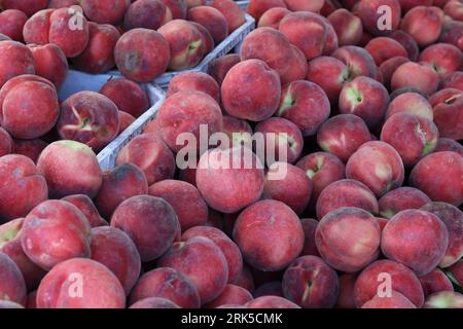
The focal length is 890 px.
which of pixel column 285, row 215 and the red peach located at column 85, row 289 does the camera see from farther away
pixel column 285, row 215
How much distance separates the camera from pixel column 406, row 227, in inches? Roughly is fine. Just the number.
37
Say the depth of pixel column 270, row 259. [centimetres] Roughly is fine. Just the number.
98
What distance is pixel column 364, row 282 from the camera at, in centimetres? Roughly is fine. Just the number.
94
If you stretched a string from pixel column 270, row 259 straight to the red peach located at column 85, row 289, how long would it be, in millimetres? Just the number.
267
